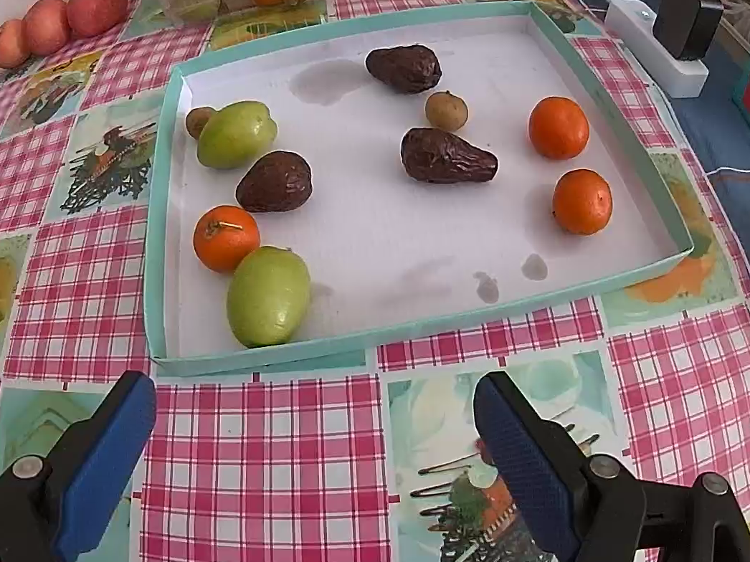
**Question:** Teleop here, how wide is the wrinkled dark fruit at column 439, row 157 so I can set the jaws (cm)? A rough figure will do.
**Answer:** It's about 3 cm across.

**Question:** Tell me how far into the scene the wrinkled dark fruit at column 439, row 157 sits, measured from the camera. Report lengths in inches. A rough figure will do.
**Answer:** I'd say 9 in.

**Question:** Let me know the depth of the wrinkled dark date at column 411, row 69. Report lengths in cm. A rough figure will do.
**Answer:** Roughly 25 cm from the viewpoint.

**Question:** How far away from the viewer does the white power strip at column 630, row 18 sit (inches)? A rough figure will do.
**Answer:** 11 in or so.

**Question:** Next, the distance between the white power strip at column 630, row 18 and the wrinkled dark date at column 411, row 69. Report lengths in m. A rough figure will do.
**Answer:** approx 0.24 m

